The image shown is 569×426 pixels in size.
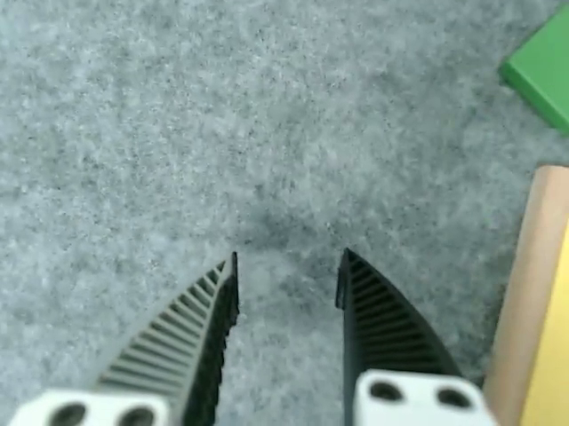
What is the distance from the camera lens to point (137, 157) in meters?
0.144

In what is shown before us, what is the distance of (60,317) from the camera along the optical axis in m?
0.145

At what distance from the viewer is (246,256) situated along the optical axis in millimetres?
140

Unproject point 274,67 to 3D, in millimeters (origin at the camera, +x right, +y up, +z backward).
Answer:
(-3, 53, -142)

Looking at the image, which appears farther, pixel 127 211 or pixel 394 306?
pixel 127 211

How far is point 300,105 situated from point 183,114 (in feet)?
0.137

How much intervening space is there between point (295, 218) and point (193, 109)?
0.176ft

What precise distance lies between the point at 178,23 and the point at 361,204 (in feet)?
0.303

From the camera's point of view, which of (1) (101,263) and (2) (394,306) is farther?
(1) (101,263)

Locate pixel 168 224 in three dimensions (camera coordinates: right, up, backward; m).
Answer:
(-0.041, -0.003, -0.143)

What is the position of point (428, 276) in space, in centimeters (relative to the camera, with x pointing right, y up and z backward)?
(4.9, -2.0, -13.6)

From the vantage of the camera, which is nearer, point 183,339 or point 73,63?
point 183,339

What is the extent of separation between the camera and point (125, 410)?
6.9 cm

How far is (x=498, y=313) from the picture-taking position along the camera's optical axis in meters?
0.135

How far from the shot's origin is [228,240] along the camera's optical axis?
14.1 cm

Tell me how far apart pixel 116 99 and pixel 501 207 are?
14.0 cm

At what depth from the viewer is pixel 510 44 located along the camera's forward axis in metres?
0.138

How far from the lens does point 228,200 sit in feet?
0.464

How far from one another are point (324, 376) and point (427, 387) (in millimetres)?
71

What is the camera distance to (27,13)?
149 millimetres

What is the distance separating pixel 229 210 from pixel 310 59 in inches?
2.39
